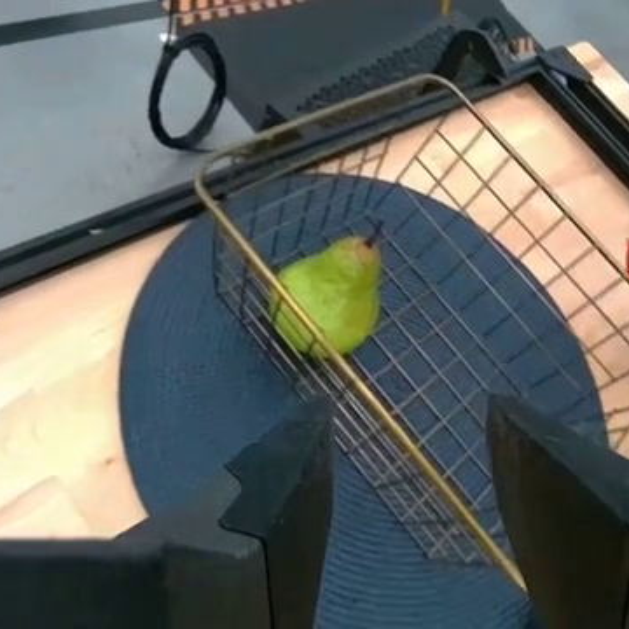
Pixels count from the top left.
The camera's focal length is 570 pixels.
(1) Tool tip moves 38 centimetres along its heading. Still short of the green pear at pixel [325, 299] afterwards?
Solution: No
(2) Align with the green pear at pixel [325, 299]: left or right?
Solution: Left
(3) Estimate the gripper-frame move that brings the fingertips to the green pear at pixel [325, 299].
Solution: Left: 3.1 centimetres, then down: 5.4 centimetres, then forward: 24.1 centimetres
